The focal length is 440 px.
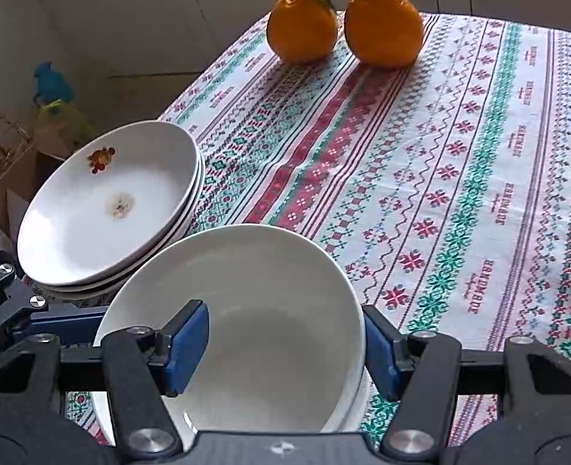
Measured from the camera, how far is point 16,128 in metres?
1.326

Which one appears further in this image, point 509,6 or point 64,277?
point 509,6

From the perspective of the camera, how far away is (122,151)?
40.6 centimetres

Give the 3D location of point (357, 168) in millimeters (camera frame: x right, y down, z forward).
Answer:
(58, -51, 349)

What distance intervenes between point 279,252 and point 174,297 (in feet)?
0.163

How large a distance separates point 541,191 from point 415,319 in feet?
0.454

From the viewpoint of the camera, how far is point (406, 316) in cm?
26.1

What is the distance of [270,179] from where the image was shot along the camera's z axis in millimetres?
366

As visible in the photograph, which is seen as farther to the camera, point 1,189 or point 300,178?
point 1,189

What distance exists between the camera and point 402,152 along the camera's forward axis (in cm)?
34.7

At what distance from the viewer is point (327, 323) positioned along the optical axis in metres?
0.158

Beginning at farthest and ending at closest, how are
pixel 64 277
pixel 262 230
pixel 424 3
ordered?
pixel 424 3 → pixel 64 277 → pixel 262 230

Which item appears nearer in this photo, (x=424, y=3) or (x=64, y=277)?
(x=64, y=277)

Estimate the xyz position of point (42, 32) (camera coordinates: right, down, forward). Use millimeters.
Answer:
(-1043, -842, 1546)

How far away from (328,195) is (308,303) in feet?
0.597

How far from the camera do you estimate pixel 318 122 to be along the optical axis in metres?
0.400

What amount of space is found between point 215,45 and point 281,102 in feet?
3.603

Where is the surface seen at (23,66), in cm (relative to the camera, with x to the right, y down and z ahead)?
(-109.4, -67.6, 151.2)

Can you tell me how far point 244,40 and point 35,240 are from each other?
14.76 inches

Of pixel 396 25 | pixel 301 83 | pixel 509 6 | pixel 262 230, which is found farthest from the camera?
pixel 509 6

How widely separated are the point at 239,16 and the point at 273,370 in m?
1.301

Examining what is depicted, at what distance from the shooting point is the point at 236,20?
1261 mm

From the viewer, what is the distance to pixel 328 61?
1.525ft
